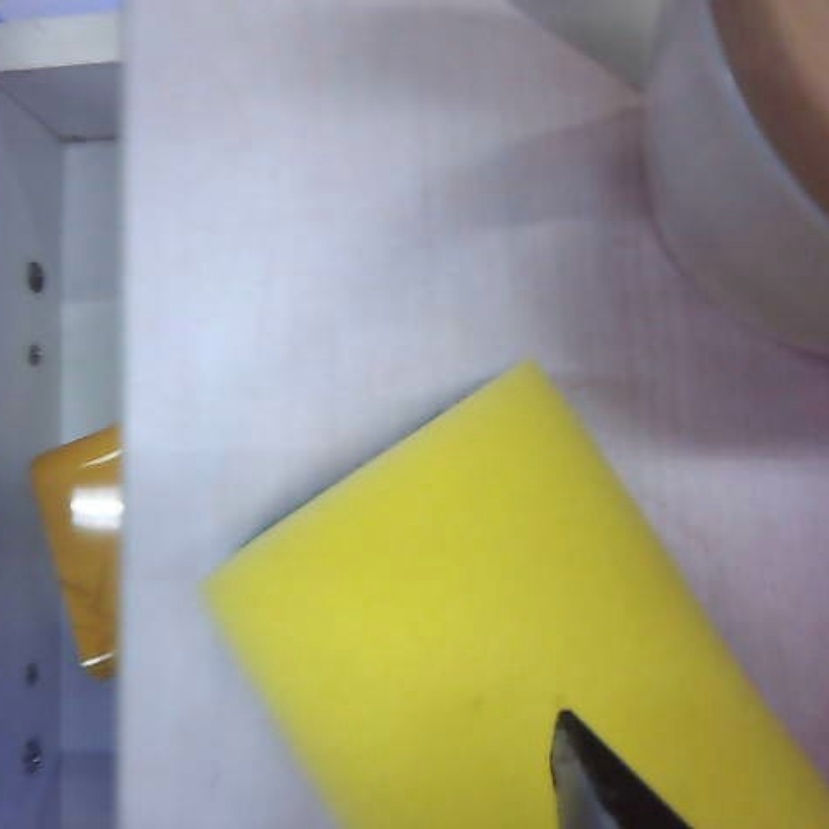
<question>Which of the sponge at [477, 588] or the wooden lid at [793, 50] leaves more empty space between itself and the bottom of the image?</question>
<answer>the wooden lid</answer>
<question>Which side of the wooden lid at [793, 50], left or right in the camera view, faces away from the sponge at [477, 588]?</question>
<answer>right</answer>
